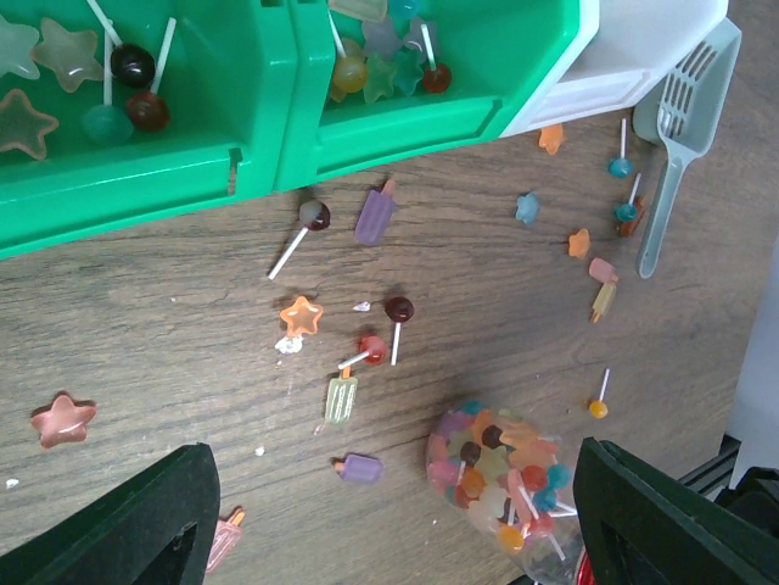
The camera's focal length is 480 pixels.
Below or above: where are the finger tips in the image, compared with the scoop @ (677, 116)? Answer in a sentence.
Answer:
The finger tips appear below the scoop @ (677, 116) in the image.
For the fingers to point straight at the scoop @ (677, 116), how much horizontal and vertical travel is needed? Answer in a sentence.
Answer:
The horizontal and vertical correction to target the scoop @ (677, 116) is 22.7 centimeters right and 4.3 centimeters up.
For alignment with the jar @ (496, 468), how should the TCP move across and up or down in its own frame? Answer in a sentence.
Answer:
The sideways and vertical offset from the gripper's axis to the jar @ (496, 468) is 5.6 centimeters right and 12.7 centimeters down.
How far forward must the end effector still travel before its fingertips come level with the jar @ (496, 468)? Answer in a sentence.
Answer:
Moving straight along its axis, the tool tip reaches the level of the jar @ (496, 468) after 12.9 centimeters.
